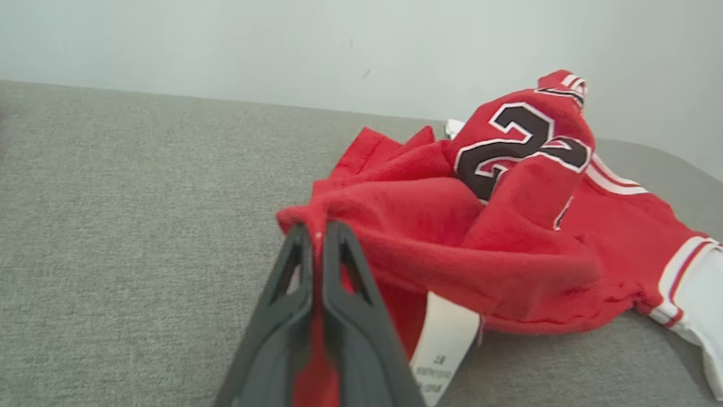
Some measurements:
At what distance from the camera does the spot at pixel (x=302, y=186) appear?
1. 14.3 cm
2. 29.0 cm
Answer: 2.
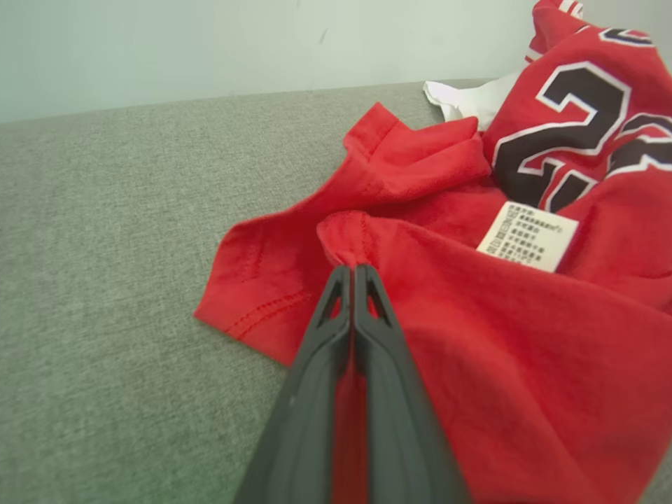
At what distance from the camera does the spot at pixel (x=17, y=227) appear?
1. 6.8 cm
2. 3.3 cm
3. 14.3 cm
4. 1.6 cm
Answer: 3.
